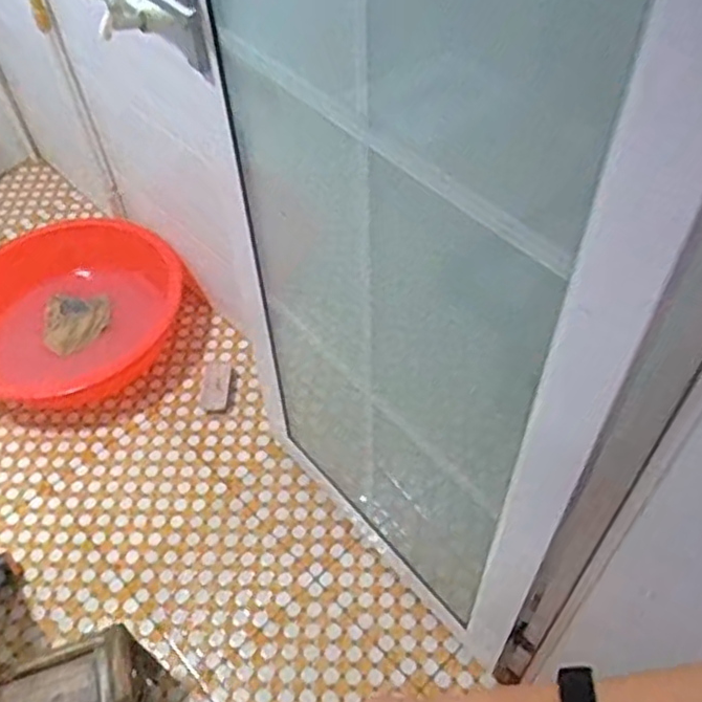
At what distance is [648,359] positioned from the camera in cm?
72.0

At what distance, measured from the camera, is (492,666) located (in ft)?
4.416

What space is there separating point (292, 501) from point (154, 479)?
1.078 ft

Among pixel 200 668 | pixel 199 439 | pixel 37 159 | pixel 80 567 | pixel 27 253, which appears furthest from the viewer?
pixel 37 159

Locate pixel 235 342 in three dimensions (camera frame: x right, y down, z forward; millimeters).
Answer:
(-295, -22, 1826)

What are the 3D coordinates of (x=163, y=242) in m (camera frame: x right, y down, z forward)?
(-0.493, -0.284, 1.896)

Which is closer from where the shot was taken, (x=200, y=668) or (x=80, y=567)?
(x=200, y=668)

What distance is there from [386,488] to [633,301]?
3.240ft

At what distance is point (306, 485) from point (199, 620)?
360mm

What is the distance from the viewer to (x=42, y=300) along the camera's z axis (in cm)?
188.4

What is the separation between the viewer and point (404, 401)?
160.7 cm

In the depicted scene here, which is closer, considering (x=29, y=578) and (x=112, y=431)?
(x=29, y=578)

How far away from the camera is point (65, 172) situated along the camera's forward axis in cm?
238.0

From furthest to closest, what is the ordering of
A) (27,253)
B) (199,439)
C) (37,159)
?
(37,159) > (27,253) > (199,439)

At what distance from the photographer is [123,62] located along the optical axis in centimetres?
146.0

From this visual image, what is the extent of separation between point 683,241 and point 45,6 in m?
1.534

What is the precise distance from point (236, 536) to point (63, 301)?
2.647 feet

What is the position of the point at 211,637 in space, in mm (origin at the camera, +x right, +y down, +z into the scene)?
(-278, 570, 1410)

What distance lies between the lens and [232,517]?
5.138 feet

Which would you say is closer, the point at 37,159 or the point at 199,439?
the point at 199,439

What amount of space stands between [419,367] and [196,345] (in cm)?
62.1

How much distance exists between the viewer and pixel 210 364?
1.817 meters

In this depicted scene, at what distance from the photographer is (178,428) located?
1.702m
